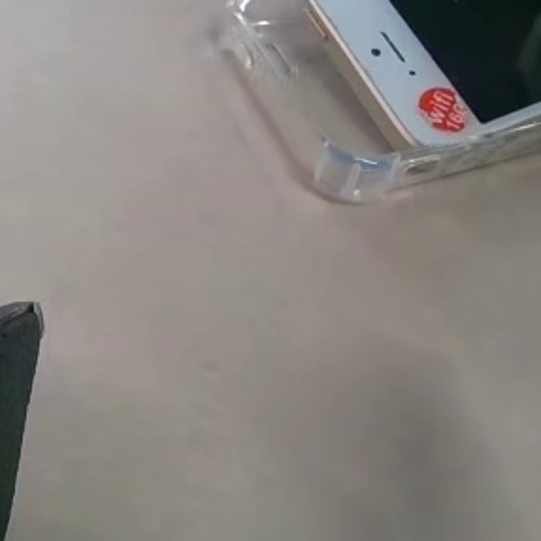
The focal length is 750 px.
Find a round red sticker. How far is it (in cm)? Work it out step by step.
Location: (443, 110)
Edge pixels: (426, 91), (462, 127)
Size in the image = sqrt((462 - 426)^2 + (127 - 91)^2) = 51 px
Actual size: about 1.1 cm
Depth = focal length * actual size / size in the image = 750 * 1.1 / 51 = 16.2 cm
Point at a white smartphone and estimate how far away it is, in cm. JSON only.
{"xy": [468, 29], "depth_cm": 16.1}
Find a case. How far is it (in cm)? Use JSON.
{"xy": [266, 42], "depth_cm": 16.8}
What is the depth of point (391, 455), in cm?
11.7
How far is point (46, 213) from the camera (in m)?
0.134
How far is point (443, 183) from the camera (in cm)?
15.3
